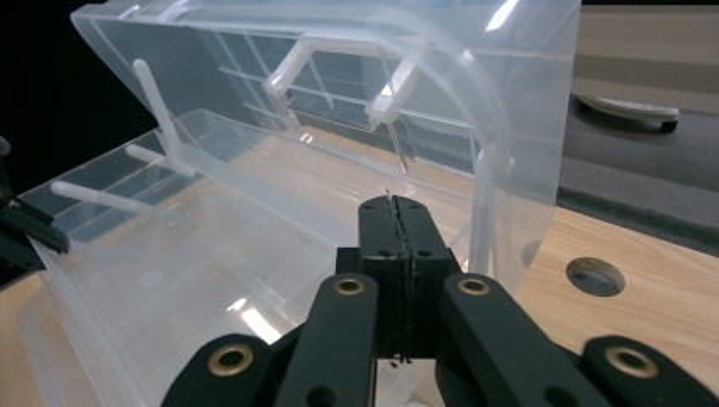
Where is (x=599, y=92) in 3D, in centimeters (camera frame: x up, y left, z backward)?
(35.7, -76.9, -116.3)

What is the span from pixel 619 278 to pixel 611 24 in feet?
3.419

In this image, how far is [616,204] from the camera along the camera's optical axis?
121.5cm

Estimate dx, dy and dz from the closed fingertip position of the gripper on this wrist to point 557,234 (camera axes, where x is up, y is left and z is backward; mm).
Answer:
(-25, -209, -288)

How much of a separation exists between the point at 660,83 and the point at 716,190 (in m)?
0.443

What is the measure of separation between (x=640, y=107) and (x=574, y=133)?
0.807ft

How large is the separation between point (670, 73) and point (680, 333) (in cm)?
105.7

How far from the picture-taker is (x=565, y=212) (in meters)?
0.425

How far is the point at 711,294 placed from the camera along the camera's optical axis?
0.323 metres

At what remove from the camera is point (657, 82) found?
1.051 metres

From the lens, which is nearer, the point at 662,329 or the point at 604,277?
the point at 662,329

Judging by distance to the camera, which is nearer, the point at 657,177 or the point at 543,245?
the point at 543,245

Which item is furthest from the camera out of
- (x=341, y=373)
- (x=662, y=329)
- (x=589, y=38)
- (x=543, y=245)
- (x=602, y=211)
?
(x=602, y=211)

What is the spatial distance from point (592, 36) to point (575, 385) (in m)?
1.357

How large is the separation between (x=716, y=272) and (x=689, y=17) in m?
0.967

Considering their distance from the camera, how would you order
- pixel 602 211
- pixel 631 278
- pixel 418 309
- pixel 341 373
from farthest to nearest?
pixel 602 211
pixel 631 278
pixel 418 309
pixel 341 373

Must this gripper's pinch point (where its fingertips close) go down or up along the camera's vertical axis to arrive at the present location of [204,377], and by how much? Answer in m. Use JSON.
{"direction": "down", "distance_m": 0.017}

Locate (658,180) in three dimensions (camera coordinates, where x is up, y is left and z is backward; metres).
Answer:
(0.083, -1.043, -1.265)

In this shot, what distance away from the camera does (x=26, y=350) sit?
0.377 m

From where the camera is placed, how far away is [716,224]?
1.086 m

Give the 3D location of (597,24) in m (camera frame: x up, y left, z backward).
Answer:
(0.532, -0.708, -1.078)

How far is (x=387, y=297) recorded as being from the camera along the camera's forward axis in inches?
3.32

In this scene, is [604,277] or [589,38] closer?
[604,277]

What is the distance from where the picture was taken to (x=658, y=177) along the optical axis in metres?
1.280

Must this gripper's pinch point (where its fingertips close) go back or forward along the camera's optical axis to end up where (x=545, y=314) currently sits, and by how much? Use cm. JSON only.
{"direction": "forward", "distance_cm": 21.8}

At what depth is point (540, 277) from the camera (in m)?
0.362

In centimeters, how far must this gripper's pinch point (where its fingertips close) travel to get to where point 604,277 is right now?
33.7
